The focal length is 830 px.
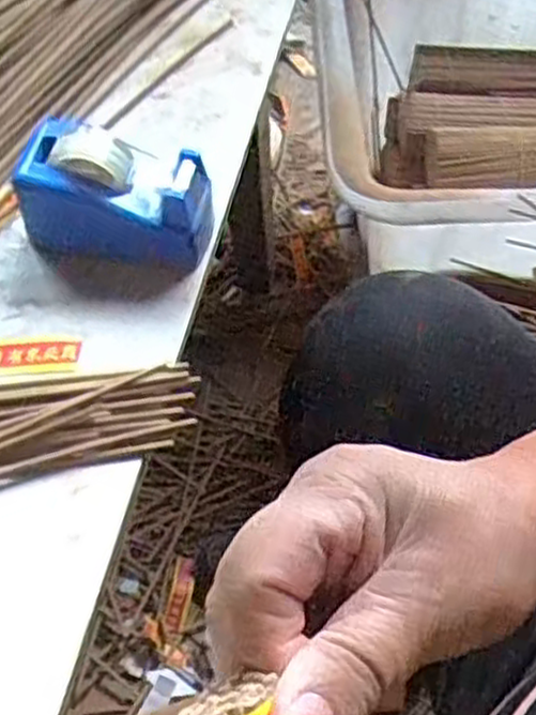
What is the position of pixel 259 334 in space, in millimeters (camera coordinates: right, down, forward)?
(-9, -26, 944)

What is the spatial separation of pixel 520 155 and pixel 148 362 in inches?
22.56

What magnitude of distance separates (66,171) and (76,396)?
0.395 feet

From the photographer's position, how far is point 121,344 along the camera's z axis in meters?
0.447

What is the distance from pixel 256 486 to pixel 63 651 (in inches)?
19.71

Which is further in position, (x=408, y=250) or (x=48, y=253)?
(x=408, y=250)

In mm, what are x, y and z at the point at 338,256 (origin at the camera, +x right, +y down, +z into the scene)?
(89, -126, 1031)

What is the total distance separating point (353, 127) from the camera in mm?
749

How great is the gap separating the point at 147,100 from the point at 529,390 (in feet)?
1.016

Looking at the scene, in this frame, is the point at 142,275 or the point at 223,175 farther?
the point at 223,175

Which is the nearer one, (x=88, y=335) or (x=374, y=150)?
(x=88, y=335)

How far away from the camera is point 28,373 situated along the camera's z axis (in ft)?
1.429

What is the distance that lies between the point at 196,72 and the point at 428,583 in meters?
0.448

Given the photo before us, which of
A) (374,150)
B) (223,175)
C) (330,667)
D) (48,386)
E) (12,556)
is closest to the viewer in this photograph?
(330,667)

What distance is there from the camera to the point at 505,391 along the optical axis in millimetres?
448

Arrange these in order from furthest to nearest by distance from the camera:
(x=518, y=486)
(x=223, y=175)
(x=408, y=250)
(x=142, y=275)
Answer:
1. (x=408, y=250)
2. (x=223, y=175)
3. (x=142, y=275)
4. (x=518, y=486)

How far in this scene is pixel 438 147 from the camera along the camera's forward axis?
2.840 ft

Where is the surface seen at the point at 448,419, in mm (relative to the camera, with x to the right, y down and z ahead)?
(103, 35, 463)

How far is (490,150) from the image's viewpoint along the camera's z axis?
85.6cm

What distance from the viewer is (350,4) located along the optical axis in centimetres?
91.2

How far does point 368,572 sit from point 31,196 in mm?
319

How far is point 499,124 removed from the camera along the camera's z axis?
2.913 feet

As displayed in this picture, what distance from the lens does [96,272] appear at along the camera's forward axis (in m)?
0.475
